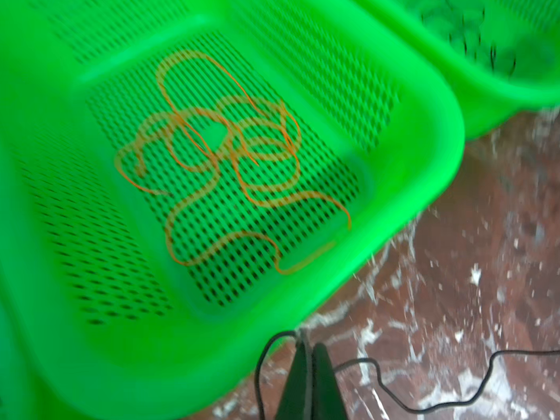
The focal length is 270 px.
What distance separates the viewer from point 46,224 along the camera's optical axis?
0.550 ft

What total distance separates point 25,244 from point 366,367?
0.22 metres

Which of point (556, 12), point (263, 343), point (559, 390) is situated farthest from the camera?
point (556, 12)

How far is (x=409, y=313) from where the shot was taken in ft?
0.68

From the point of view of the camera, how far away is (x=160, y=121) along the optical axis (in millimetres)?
290

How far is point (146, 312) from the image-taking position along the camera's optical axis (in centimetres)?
18.4

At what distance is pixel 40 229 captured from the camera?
0.16 metres

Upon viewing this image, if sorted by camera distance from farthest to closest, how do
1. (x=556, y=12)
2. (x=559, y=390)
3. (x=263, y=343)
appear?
(x=556, y=12) > (x=559, y=390) > (x=263, y=343)

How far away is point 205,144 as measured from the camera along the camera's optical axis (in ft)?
0.88

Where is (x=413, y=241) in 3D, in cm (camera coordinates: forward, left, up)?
(22.7, -12.1, -2.7)

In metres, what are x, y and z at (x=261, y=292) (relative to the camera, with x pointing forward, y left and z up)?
(0.220, 0.013, -0.062)

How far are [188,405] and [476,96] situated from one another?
0.25 m

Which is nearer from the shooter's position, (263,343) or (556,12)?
(263,343)

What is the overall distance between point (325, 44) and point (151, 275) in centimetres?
22.9

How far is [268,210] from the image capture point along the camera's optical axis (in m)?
0.24

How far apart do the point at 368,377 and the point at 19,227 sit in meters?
0.23

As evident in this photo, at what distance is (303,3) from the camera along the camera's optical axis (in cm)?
22.7

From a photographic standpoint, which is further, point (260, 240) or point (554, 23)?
point (554, 23)

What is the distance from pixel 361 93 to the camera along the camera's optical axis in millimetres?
220

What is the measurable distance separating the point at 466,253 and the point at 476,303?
1.55 inches

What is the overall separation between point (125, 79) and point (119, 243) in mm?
197

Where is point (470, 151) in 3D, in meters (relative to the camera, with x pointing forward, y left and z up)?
(0.253, -0.198, 0.056)

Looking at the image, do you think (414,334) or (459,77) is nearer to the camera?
(459,77)
